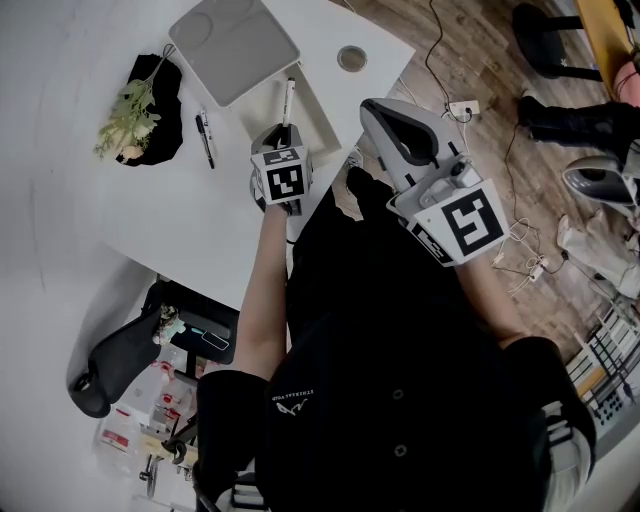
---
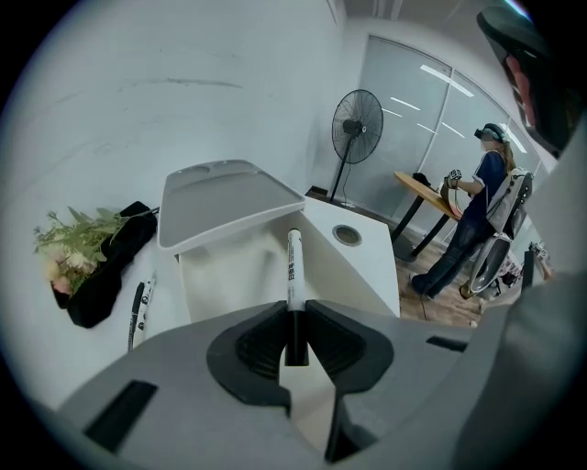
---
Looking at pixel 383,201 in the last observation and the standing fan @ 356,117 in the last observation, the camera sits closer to the standing fan @ 356,117 in the last observation.
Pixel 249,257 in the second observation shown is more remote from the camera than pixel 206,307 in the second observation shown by 63mm.
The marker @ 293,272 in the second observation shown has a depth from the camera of 133mm.
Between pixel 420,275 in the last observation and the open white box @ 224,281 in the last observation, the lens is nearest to the open white box @ 224,281 in the last observation.
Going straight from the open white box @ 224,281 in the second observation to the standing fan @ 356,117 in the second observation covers 1785mm.
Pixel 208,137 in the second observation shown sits 356mm from the camera.
